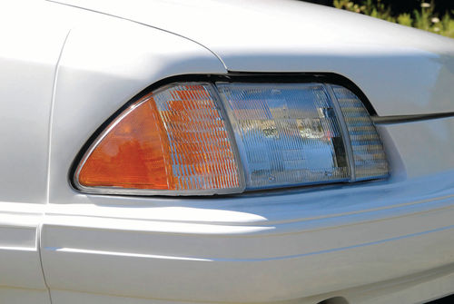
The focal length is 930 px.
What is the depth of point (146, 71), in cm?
131.2
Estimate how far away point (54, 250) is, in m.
1.288
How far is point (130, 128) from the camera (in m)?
1.327
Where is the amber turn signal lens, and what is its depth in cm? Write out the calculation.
Position in the image: (165, 146)
Endpoints: (76, 170), (229, 135)
Span in pixels = sqrt((229 - 76)^2 + (170 - 135)^2) = 157 px
True span ≈ 22.4 cm
Distance from the camera = focal length * true span / span in pixels = 930 * 22.4 / 157 = 132.7 cm
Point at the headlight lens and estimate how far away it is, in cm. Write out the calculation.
Position in the image: (232, 140)
Endpoints: (85, 153), (374, 129)
Span in pixels = sqrt((374 - 85)^2 + (153 - 129)^2) = 290 px
True span ≈ 42.1 cm
Distance from the camera = focal length * true span / span in pixels = 930 * 42.1 / 290 = 135.0 cm
